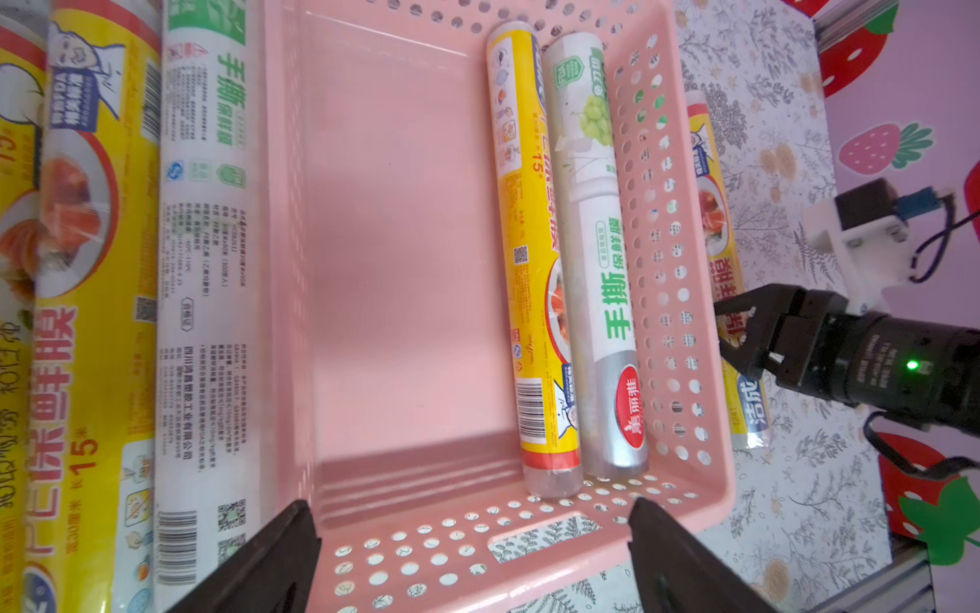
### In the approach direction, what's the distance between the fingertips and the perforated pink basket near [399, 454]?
9.6 cm

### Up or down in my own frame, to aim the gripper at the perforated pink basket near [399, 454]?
down

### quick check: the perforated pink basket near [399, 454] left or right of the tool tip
left

